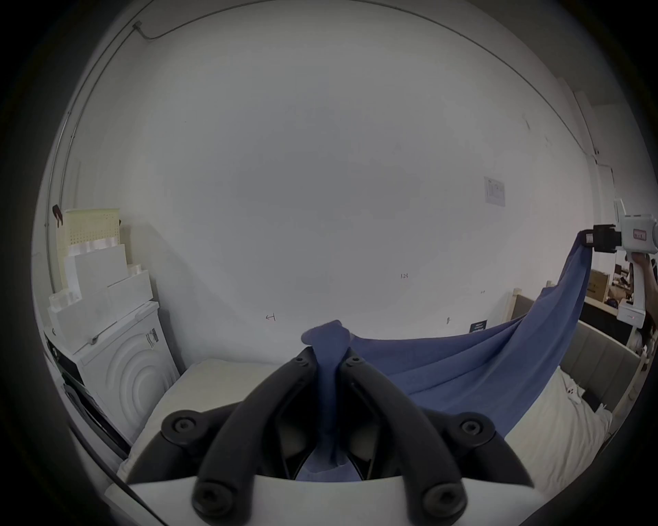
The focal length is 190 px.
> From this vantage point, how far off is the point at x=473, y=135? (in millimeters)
798 mm.
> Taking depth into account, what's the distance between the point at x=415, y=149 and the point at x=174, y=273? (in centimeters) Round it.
137 cm.
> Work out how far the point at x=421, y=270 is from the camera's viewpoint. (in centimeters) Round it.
90 cm.
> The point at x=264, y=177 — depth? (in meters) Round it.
0.76 m.
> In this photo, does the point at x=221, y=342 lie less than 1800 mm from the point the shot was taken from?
Yes.
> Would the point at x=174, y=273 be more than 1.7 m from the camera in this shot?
No.
